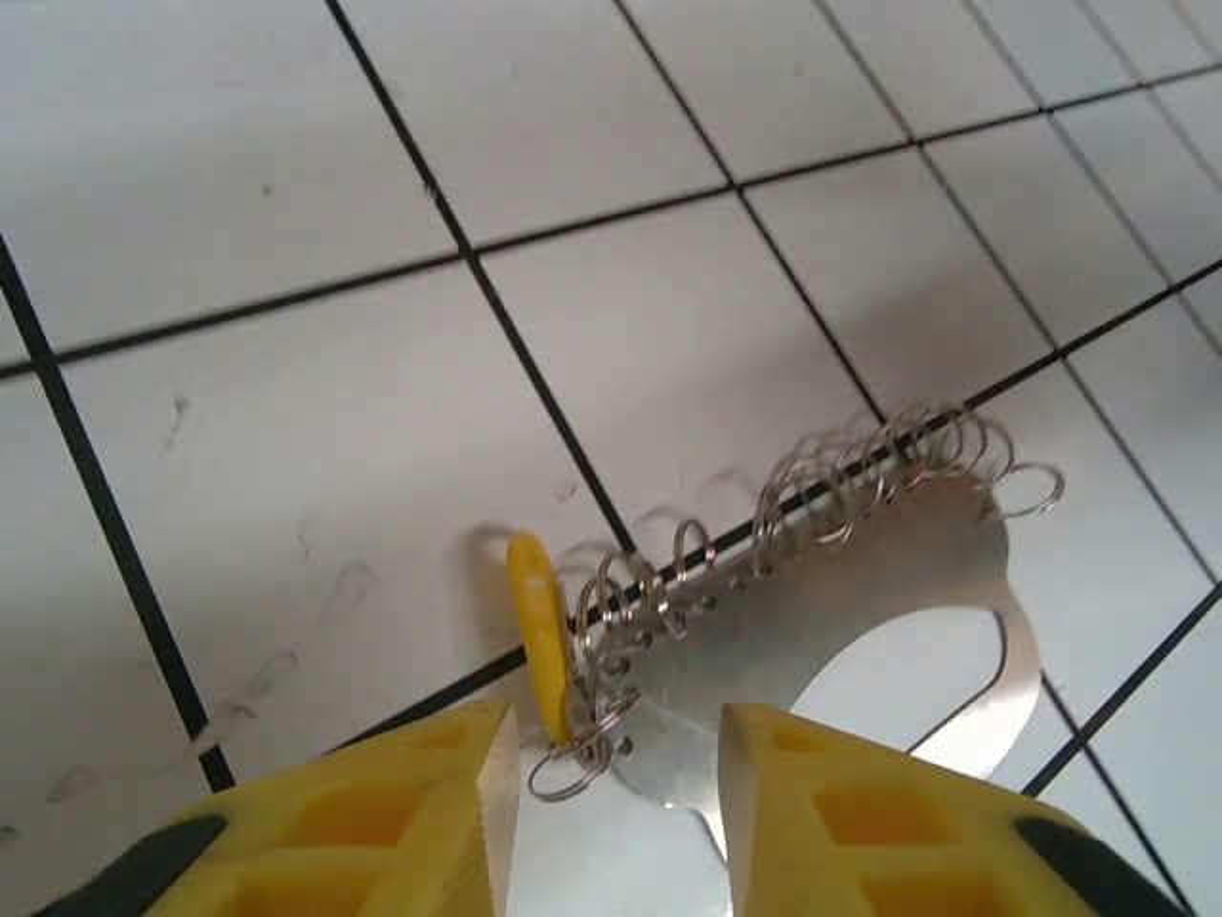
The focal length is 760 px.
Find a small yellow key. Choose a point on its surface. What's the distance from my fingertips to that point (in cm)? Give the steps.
Where the fingertips would meet: at (618, 737), depth ≈ 9.4 cm
Small yellow key: at (541, 631), depth ≈ 15.9 cm
Ahead = object depth - fingertip depth = 15.9 - 9.4 = 6.5 cm
Right of the fingertips ≈ -1.5 cm
Down from the fingertips ≈ 0.1 cm
Straight-line distance = sqrt(ahead^2 + right^2 + down^2) = sqrt(6.5^2 + (-1.5)^2 + 0.1^2) = 6.7 cm
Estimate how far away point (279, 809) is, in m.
0.066
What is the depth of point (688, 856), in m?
0.167
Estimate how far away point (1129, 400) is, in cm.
28.8
